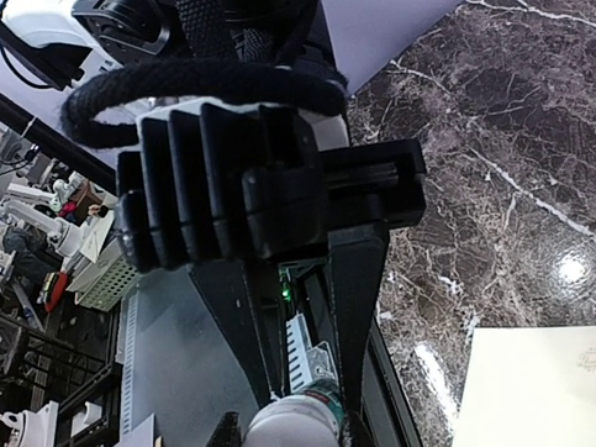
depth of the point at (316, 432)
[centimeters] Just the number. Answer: 8.5
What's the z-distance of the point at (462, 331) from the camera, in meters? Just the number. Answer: 0.339
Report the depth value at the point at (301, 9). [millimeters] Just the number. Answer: 154
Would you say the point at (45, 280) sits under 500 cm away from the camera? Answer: Yes.
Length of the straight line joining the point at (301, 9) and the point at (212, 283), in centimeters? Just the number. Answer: 11.1
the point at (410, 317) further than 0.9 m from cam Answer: No.
